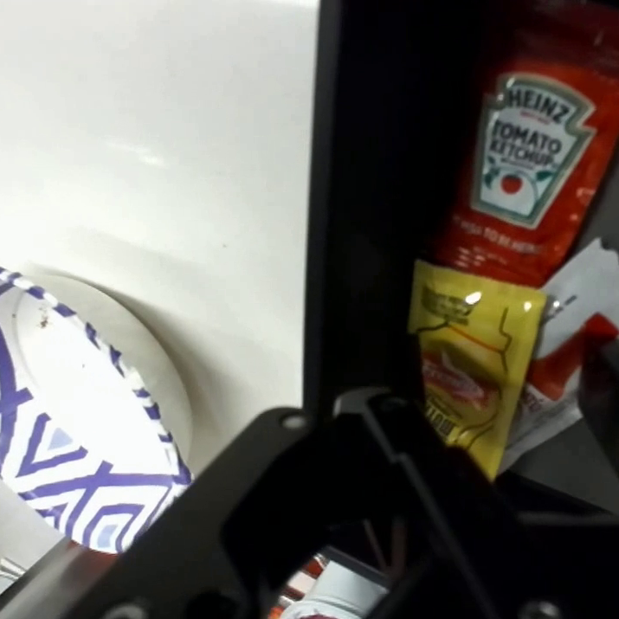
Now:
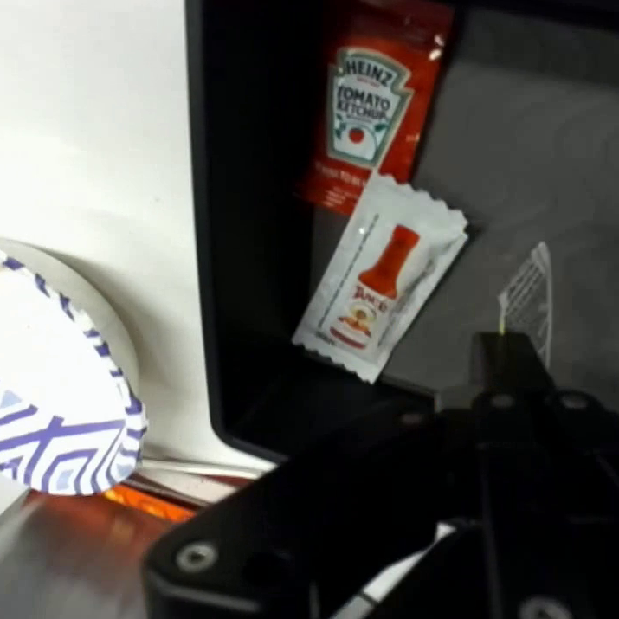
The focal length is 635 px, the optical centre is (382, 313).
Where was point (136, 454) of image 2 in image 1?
hidden
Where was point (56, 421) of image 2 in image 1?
[105, 467]
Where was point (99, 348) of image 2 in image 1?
[149, 409]
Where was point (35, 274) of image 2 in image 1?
[85, 322]
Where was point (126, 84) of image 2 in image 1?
[203, 117]
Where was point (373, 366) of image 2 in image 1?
hidden
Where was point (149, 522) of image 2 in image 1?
hidden
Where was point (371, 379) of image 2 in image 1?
hidden
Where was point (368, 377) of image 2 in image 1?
hidden
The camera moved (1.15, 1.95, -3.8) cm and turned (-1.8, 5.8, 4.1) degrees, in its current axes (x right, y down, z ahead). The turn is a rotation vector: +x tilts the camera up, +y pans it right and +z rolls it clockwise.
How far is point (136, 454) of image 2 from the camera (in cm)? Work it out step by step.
Same point in image 1: hidden, so can't triangulate
Depth ≈ 28.1 cm
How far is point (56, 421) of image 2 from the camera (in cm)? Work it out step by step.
Same point in image 1: (105, 467)
Lens distortion: small
Corrected for the turn = (105, 467) rotated by (1.8, -5.8, -4.1) degrees = (39, 476)
Parallax in y = 476 − 421 = 55 px
Pixels from centre = 476 − 313 = 163 px
Depth = (focal length × move down − pixels from centre × move ahead) / parallax = (635 × 1.95 − 163 × (-3.8)) / 55 = (1238.25 − (-619.4)) / 55 = 1857.65 / 55 = 33.8 cm
